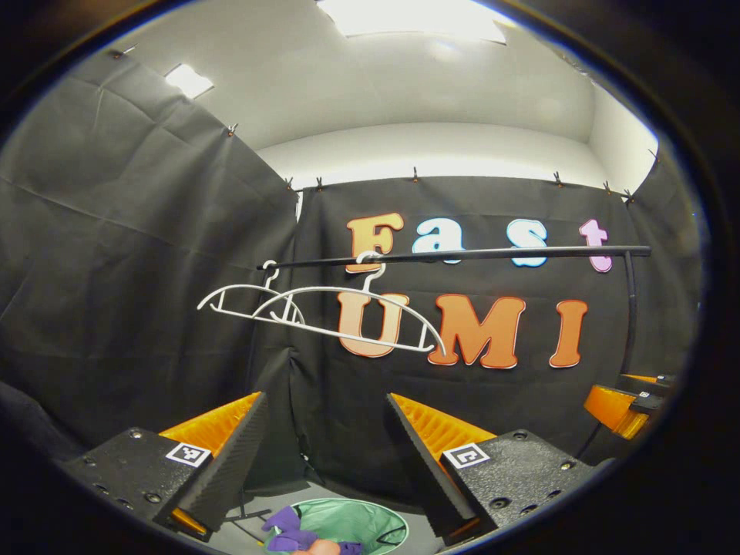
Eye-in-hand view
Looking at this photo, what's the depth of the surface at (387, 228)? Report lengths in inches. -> 42.9 in
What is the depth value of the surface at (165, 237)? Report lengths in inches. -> 20.1 in
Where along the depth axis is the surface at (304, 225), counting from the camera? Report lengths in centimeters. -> 120.7 cm
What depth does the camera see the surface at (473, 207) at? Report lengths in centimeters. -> 100.1 cm
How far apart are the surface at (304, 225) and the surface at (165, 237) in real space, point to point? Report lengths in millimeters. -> 754 mm
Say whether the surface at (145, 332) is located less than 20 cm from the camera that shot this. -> no
